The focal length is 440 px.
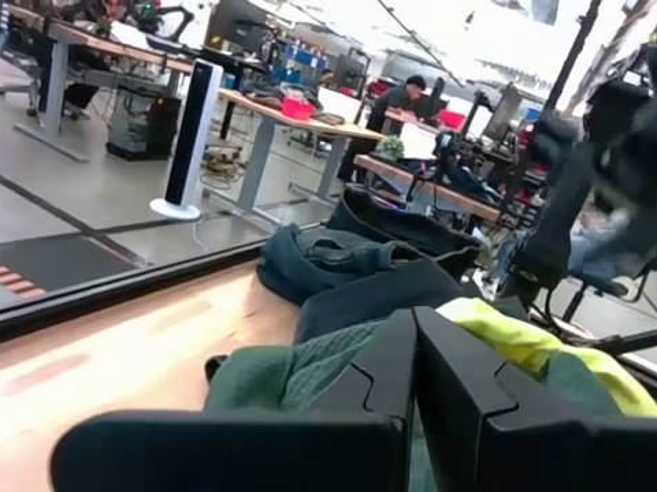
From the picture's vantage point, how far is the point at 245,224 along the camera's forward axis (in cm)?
328.8

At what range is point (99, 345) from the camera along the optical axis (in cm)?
39.5

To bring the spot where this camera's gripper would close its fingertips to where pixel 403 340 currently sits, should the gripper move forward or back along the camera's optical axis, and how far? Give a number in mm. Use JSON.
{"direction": "back", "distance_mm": 26}

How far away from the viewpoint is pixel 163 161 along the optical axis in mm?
4007

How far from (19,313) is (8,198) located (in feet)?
8.514

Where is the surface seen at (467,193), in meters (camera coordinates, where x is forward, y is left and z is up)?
(2.407, -0.772, 0.293)

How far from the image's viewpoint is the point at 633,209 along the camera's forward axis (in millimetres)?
343

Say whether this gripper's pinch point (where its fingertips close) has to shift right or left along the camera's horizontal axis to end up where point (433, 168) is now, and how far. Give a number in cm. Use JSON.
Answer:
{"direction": "right", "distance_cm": 55.2}

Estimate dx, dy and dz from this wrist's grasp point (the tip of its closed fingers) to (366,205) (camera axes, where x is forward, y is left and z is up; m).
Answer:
(0.493, -0.032, 0.075)

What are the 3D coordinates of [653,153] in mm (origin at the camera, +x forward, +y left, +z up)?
(324, -254, 72)

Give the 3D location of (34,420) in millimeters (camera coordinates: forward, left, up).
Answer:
(309, 194, -116)

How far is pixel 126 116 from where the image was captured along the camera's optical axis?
12.089 feet

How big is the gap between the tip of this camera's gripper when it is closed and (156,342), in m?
0.368

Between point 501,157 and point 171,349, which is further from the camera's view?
point 501,157

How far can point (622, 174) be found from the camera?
345mm

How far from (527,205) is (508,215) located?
164 mm

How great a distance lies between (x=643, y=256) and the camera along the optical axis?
0.346 metres

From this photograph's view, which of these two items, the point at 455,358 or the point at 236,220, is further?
the point at 236,220

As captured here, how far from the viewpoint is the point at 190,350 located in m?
0.426

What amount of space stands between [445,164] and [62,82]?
9.956 ft

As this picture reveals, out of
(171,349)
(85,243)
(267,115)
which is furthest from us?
(267,115)

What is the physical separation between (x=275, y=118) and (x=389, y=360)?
2.962m

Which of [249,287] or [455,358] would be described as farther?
[249,287]

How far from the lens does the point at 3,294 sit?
5.742ft

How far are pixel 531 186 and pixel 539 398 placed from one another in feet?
8.469

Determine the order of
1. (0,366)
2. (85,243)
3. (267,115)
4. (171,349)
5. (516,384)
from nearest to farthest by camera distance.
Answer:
(516,384) → (0,366) → (171,349) → (85,243) → (267,115)

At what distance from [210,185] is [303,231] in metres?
3.289
